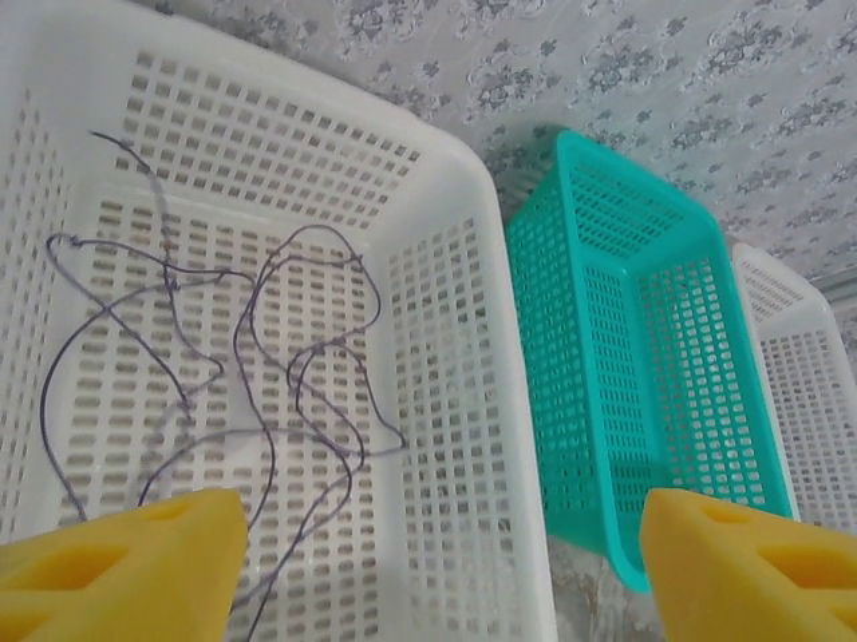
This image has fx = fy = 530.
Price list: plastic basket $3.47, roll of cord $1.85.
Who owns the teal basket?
The photo can't tell me who owns it.
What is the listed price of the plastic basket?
The plastic basket is listed at $3.47.
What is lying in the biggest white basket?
A thin, dark, tangled cord
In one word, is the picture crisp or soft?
Soft
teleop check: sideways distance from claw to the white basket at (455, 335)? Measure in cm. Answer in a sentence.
Seen from the wrist camera, the white basket at (455, 335) is offset from the fingertips by 1 cm to the right.
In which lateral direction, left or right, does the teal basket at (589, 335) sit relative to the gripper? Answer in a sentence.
Compared with the jaws, the teal basket at (589, 335) is off to the right.
